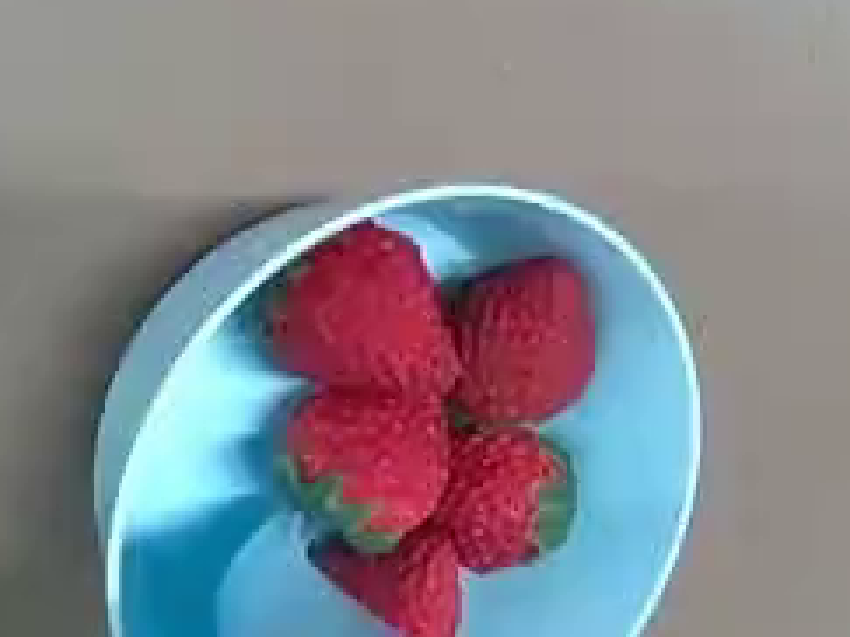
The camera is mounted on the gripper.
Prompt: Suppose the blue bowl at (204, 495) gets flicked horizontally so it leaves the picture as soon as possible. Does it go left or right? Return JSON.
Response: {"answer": "left"}

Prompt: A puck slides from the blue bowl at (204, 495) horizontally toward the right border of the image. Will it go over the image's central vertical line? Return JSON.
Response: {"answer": "yes"}

